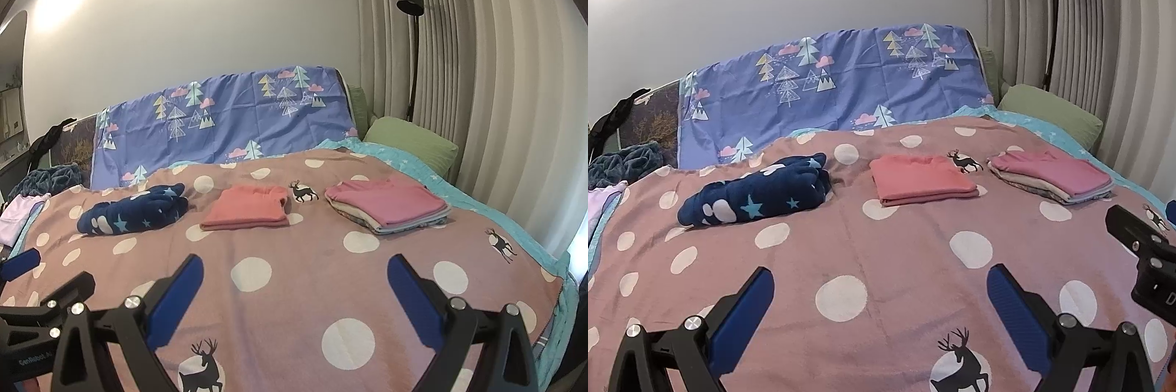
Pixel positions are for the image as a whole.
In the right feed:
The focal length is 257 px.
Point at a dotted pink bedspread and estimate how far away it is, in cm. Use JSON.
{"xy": [885, 257], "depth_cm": 36.7}
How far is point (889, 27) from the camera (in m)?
1.044
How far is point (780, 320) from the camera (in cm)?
28.7
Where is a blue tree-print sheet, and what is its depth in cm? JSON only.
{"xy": [835, 86], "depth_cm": 102.2}
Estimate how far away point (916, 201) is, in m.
0.471
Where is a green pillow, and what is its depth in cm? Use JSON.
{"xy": [1052, 111], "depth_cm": 88.3}
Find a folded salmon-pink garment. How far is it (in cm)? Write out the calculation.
Position in the image: (922, 182)
Edge pixels: (874, 182), (962, 173)
Apparent span = √((962 - 874)² + (182 - 173)²) = 88 px
Physical span ≈ 19.4 cm
Depth = focal length × physical span / apparent span = 257 × 19.4 / 88 = 56.7 cm
